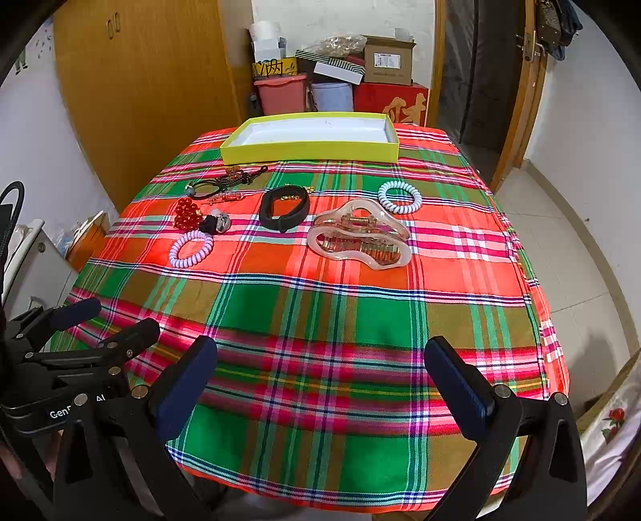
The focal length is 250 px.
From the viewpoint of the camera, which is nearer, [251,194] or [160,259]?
[160,259]

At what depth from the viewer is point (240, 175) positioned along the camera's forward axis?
0.33 m

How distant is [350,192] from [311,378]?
0.718 feet

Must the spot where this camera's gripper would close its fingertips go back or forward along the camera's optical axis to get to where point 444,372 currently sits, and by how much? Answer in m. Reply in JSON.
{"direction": "back", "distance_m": 0.043}

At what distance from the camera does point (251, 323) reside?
7.51 inches

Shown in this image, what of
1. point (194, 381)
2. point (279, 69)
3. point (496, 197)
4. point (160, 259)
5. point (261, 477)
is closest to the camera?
point (194, 381)

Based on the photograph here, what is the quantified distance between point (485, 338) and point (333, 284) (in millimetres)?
142

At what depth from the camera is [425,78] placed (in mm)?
975

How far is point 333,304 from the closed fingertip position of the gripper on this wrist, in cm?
7.0

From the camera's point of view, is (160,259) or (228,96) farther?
(228,96)

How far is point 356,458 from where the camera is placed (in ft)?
0.41

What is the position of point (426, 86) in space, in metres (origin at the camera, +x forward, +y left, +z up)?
(1.013, -0.616, 1.039)

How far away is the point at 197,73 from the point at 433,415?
1.00 m

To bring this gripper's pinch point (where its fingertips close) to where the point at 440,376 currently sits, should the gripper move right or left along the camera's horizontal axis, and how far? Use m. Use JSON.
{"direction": "right", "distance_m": 0.051}

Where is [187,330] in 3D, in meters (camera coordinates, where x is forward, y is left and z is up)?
(0.188, 0.114, -0.053)

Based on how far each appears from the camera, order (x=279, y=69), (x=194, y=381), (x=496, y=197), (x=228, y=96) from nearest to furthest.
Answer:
(x=194, y=381) → (x=228, y=96) → (x=279, y=69) → (x=496, y=197)

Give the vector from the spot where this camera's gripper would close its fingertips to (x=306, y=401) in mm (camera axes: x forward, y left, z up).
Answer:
(22, 9, -53)

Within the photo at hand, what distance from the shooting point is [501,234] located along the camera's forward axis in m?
0.23

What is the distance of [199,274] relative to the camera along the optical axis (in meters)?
0.23

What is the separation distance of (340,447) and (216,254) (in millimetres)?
211

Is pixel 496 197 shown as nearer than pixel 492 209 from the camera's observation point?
No

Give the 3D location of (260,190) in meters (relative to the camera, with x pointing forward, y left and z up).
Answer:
(0.306, 0.076, 0.104)

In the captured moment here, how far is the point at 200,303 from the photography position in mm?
205

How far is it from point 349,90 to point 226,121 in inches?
22.66

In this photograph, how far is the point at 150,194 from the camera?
34.2 centimetres

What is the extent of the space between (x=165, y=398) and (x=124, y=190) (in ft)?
4.24

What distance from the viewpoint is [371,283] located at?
0.21 m
